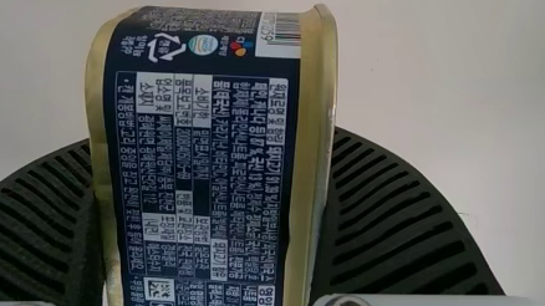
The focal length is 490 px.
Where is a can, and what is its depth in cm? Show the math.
Location: (213, 101)
Edges: (96, 194), (326, 194)
Size in pixels = 326 − 96 = 230 px
Physical size ≈ 4.8 cm
Depth = focal length × physical size ÷ size in pixels = 490 × 4.8 ÷ 230 = 10.2 cm
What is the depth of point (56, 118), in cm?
22.0
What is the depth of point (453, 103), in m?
0.270
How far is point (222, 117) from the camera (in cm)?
9.4
